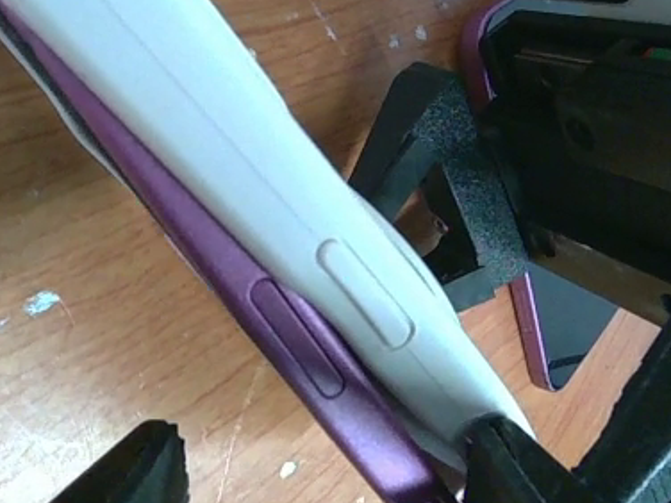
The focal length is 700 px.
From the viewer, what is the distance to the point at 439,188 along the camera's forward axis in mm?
181

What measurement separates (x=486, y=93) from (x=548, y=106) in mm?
36

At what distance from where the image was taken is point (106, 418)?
0.458 feet

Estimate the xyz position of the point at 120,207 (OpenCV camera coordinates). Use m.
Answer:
(-0.042, -0.009, 0.135)

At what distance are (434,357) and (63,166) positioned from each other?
7.9cm

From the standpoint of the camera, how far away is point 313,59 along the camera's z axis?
167mm

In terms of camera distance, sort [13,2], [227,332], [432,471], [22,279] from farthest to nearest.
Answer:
[227,332] > [22,279] > [432,471] > [13,2]

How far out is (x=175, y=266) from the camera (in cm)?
14.6

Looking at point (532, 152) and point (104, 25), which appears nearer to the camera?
point (104, 25)

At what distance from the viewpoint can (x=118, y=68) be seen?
0.067 meters

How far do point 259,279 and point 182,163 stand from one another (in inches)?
0.62

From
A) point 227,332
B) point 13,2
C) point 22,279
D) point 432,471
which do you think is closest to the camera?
point 13,2

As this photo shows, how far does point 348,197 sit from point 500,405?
35mm

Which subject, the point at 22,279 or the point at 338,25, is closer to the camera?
the point at 22,279

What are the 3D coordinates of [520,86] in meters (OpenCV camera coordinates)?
(0.047, -0.042, 0.176)

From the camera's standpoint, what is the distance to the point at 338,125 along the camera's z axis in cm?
17.6

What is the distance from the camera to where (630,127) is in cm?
13.1

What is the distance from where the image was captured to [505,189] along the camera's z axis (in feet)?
0.619

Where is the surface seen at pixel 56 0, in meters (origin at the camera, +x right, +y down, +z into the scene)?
(-0.027, -0.024, 0.064)

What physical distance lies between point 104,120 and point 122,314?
75mm

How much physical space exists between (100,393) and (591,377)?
0.753ft

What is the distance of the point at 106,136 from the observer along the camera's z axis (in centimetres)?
7.2

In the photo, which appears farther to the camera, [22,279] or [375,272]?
[22,279]
